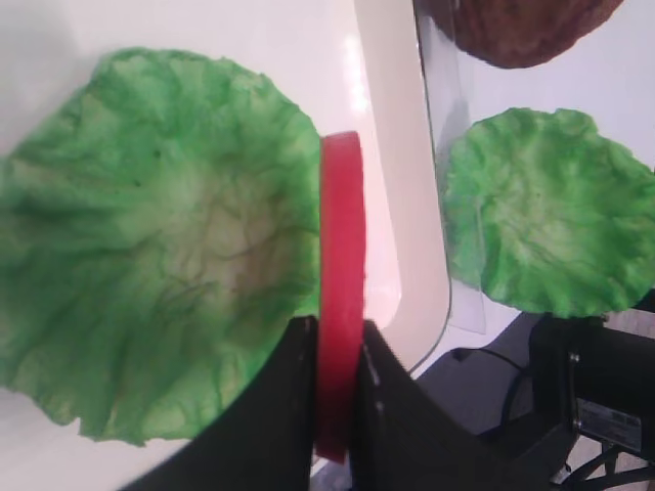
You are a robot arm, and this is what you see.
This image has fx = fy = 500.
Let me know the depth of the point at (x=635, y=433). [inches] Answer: 16.4
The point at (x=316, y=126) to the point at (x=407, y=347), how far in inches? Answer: 4.8
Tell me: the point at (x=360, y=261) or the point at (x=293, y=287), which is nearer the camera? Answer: point at (x=360, y=261)
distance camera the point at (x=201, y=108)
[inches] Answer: 5.9
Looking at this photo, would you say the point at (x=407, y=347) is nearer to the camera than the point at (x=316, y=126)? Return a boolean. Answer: False
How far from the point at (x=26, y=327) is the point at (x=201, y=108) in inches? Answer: 2.9
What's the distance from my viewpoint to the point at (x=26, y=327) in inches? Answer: 4.9
